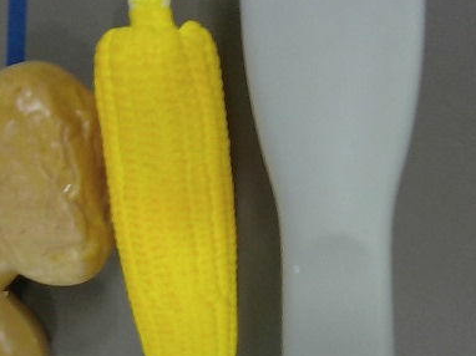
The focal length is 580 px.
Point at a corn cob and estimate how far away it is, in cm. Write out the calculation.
Pixel: (156, 71)
Endpoints: (112, 203), (232, 188)
Span in pixels = √((232 − 112)² + (203 − 188)²) = 121 px
Physical span ≈ 4.7 cm
Depth = focal length × physical span / span in pixels = 580 × 4.7 / 121 = 22.5 cm
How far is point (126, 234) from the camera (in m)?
0.223
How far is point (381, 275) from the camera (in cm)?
15.0
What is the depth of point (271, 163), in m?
0.154
